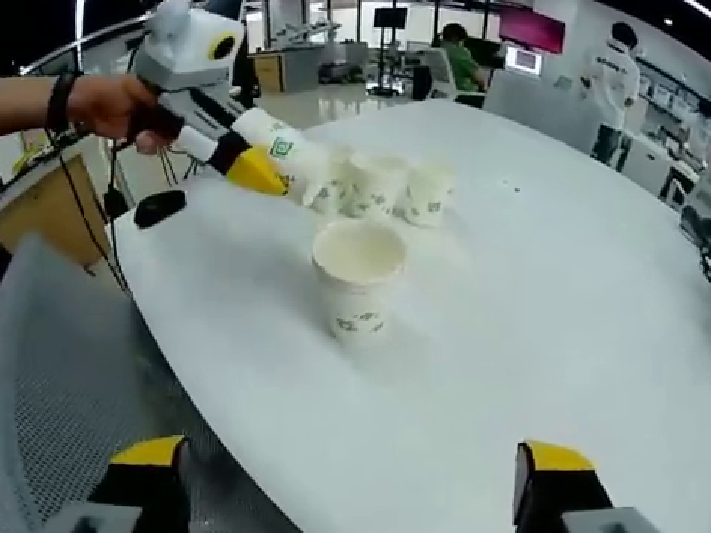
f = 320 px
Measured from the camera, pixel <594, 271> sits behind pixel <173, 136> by 174 millimetres.
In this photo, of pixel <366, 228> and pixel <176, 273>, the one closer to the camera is pixel <366, 228>.
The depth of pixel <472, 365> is 274 millimetres.
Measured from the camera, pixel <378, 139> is 693 millimetres away.
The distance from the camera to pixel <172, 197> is 477 millimetres.
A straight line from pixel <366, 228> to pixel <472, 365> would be 160 millimetres long.
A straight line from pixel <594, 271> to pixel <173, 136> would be 541 millimetres long.
